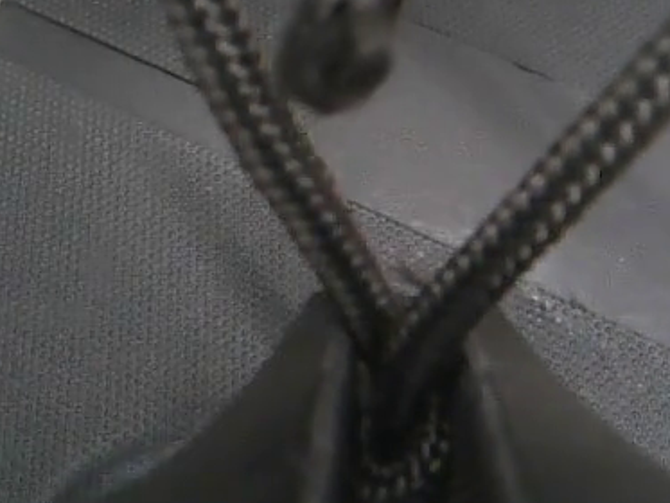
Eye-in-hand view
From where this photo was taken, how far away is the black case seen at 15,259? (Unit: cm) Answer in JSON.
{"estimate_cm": 17.6}
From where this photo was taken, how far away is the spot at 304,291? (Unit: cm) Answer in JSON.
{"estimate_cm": 17.3}
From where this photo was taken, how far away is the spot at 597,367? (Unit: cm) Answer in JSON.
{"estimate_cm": 16.7}
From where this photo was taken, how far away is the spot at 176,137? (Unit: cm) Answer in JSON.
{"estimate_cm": 18.1}
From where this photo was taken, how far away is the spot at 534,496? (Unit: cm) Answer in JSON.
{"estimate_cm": 7.1}
